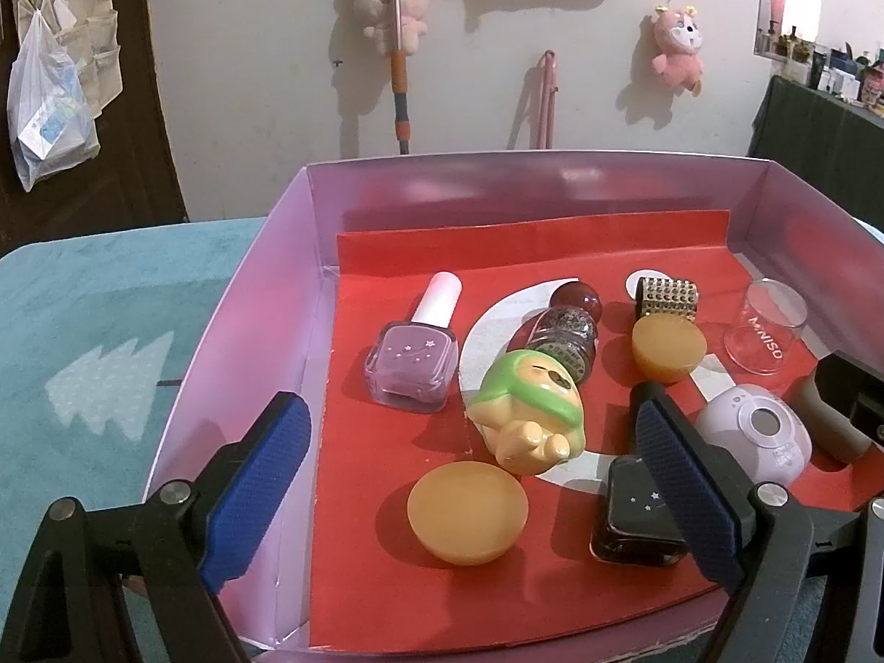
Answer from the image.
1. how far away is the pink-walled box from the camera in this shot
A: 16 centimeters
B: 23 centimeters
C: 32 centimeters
A
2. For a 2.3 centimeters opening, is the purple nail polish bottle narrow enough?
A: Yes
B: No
B
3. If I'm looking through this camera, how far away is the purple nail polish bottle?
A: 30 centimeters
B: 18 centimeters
B
